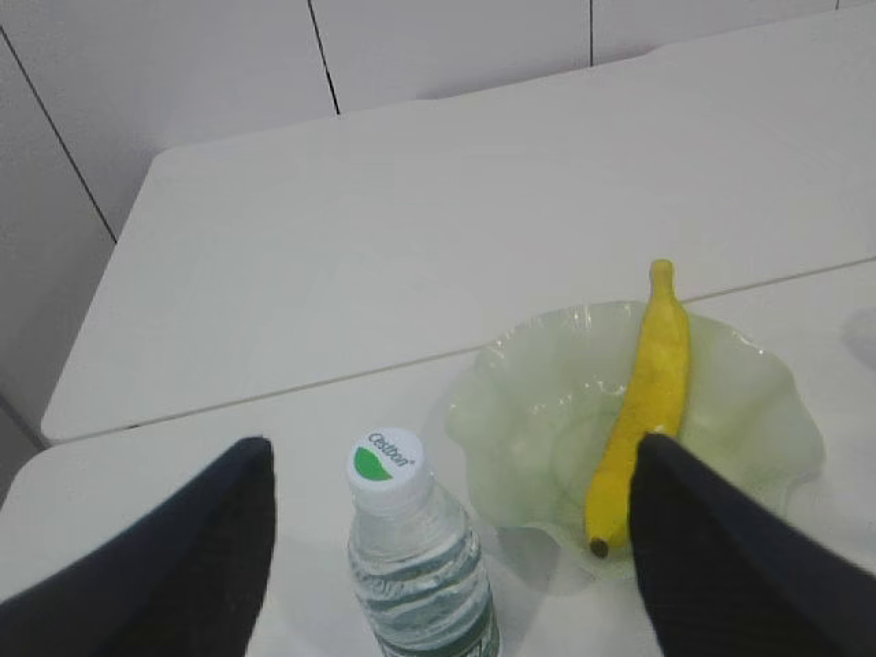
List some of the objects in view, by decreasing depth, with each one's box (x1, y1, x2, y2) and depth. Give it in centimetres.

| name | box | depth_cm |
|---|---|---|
| pale green bowl | [446, 302, 824, 576] | 48.4 |
| yellow banana | [584, 260, 690, 558] | 44.4 |
| clear plastic water bottle | [348, 428, 500, 657] | 27.3 |

